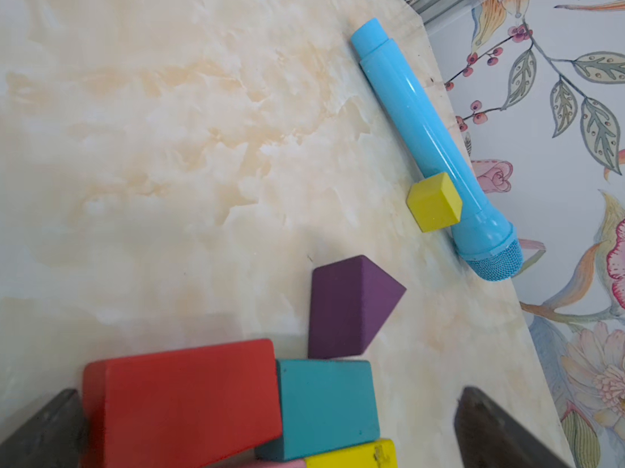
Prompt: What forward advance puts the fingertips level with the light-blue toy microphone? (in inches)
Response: Approximately 9.2 in.

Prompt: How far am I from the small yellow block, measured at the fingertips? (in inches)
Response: Approximately 9.2 in.

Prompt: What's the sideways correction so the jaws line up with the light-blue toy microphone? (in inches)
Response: Around 4.9 in right.

